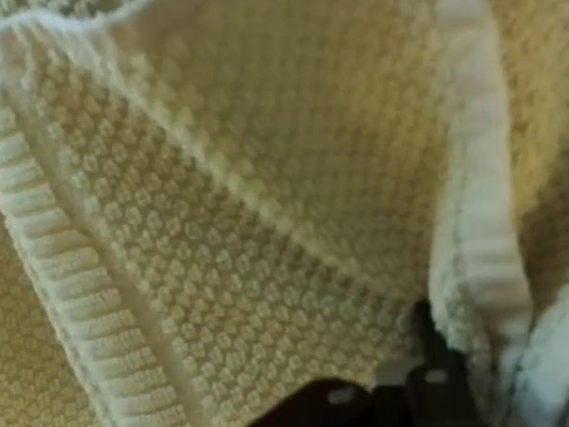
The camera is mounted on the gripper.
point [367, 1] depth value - 13.9 cm
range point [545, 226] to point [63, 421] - 14.8 cm
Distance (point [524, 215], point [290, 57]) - 5.9 cm
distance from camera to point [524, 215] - 13.8 cm
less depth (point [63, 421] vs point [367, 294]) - Point [367, 294]
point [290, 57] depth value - 14.5 cm
